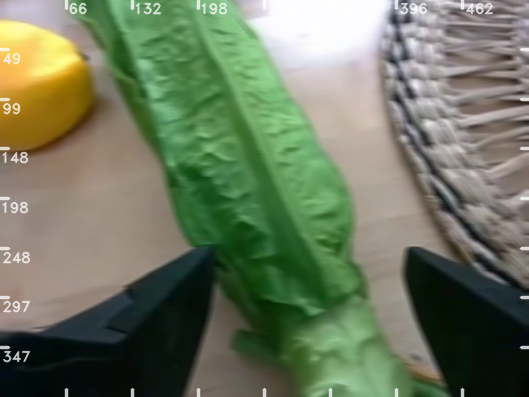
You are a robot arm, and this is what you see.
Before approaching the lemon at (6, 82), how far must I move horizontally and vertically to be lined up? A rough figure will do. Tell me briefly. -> Approximately 126 millimeters left and 52 millimeters up.
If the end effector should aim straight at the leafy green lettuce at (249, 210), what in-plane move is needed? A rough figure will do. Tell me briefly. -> Just 21 millimeters left and 16 millimeters up.
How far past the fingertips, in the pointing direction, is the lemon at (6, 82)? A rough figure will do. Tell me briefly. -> That'd be 58 millimeters.
